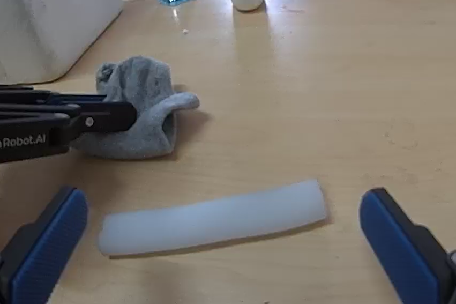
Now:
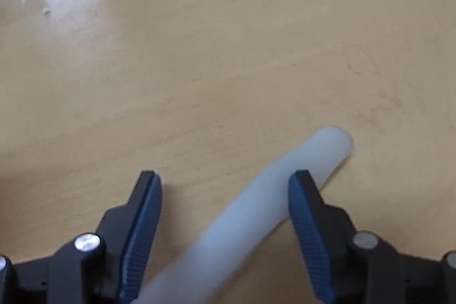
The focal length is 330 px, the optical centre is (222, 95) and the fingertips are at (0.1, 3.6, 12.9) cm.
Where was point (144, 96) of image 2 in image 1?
[211, 109]
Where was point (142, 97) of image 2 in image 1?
[211, 110]
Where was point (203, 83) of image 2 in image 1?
[258, 114]
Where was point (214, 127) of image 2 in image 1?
[242, 145]
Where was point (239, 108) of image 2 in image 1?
[270, 138]
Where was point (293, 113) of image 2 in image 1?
[309, 157]
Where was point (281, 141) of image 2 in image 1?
[281, 175]
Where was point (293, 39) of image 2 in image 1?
[352, 100]
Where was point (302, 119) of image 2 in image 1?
[311, 164]
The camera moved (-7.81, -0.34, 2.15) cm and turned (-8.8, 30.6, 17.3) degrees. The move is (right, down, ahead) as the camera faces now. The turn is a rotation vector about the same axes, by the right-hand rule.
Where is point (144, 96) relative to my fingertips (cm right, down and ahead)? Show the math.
Same point in image 1: (211, 109)
Lens distortion: small
With the camera's turn undone = (211, 109) rotated by (8.8, -30.6, -17.3) degrees = (11, 89)
Disparity in x = 11 - 144 = -133 px
Pixels from centre = 11 - 222 = -211 px
Depth = (focal length × move right - pixels from centre × move ahead) / disparity = (330 × (-7.81) - (-211) × 2.15) / (-133) = (-2577.3 - (-453.65)) / (-133) = -2123.65 / (-133) = 16.0 cm
Right of the camera = (x - centre x) × depth / focal length = (144 - 222) × 16.0 / 330 = -3.8 cm
Down from the camera = (y - centre y) × depth / focal length = (96 - 95) × 16.0 / 330 = 0.0 cm
From the fingertips = (right, down, depth) - fingertips = (-3.8, 0.0, 16.0) - (0.1, 3.6, 12.9) = (-3.9, -3.6, 3.1) cm
Is that point where the fingertips would close? no
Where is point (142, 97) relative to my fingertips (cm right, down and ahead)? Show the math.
Same point in image 1: (211, 110)
Lens distortion: small
With the camera's turn undone = (211, 110) rotated by (8.8, -30.6, -17.3) degrees = (12, 90)
Disparity in x = 12 - 142 = -130 px
Pixels from centre = 12 - 222 = -210 px
Depth = (focal length × move right - pixels from centre × move ahead) / disparity = (330 × (-7.81) - (-210) × 2.15) / (-130) = (-2577.3 - (-451.5)) / (-130) = -2125.8 / (-130) = 16.4 cm
Right of the camera = (x - centre x) × depth / focal length = (142 - 222) × 16.4 / 330 = -4.0 cm
Down from the camera = (y - centre y) × depth / focal length = (97 - 95) × 16.4 / 330 = 0.1 cm
From the fingertips = (right, down, depth) - fingertips = (-4.0, 0.1, 16.4) - (0.1, 3.6, 12.9) = (-4.1, -3.5, 3.5) cm
Is that point where the fingertips would close? no
